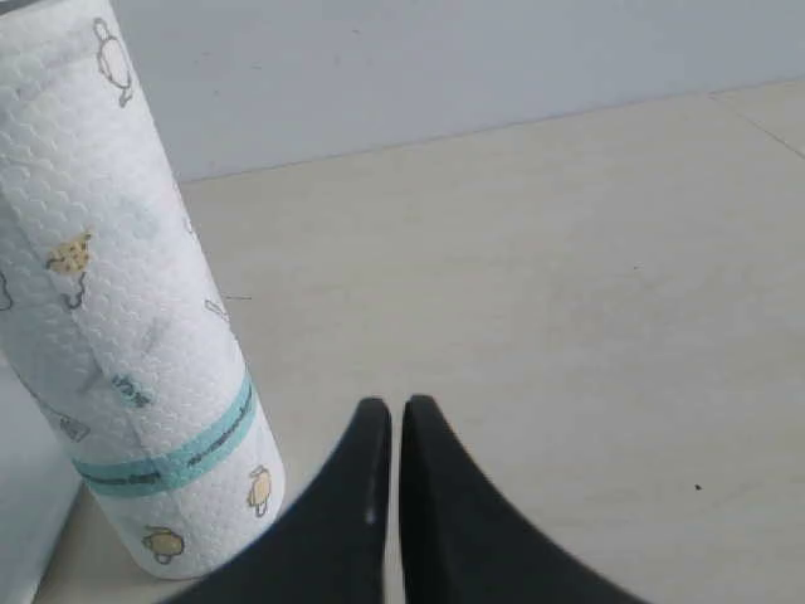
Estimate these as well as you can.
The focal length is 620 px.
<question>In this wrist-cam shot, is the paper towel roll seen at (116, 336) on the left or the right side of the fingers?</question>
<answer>left</answer>
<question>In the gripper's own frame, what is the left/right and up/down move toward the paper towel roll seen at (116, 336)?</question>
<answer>left 100 mm and down 27 mm</answer>
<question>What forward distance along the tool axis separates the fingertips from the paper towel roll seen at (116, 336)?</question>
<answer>approximately 102 mm</answer>
